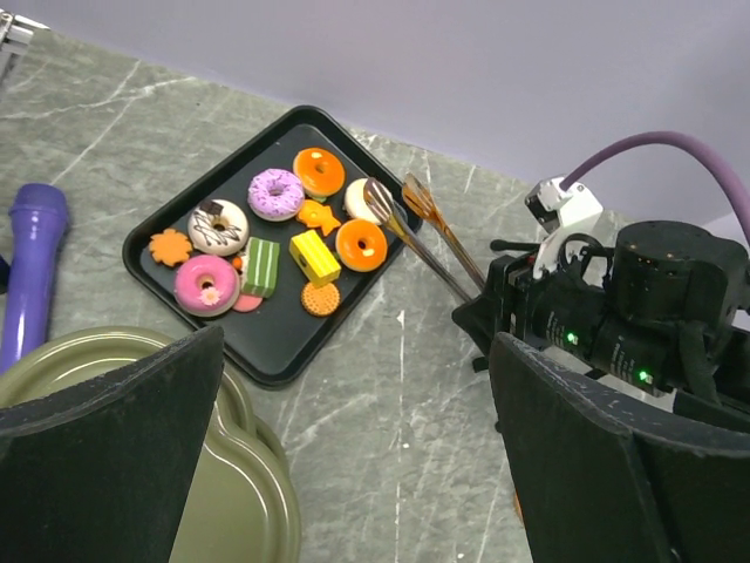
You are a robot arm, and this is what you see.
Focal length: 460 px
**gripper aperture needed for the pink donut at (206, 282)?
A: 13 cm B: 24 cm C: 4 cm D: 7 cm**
D

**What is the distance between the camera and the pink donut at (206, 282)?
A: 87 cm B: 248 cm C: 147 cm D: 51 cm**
D

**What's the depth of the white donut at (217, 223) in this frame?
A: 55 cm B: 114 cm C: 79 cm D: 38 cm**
A

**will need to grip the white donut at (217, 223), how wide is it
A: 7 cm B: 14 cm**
A

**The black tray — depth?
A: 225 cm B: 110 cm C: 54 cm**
C

